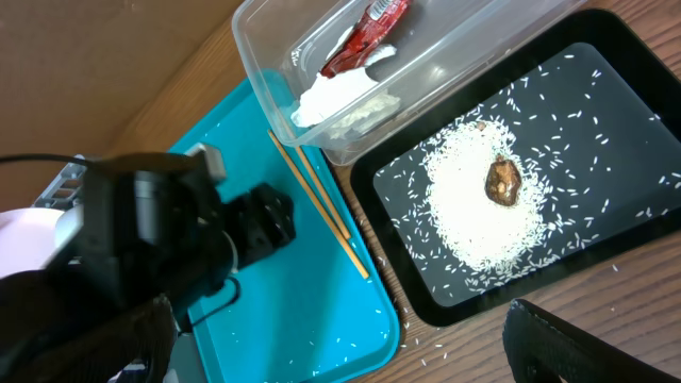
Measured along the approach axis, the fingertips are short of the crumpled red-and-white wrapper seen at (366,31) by 13.5 in.
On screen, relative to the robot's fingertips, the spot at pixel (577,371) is lower.
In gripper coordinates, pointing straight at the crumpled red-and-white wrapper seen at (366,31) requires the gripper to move up.
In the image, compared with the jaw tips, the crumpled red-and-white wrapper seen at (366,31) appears higher.
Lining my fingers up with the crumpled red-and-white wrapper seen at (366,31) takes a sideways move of 1.2 in to the right.
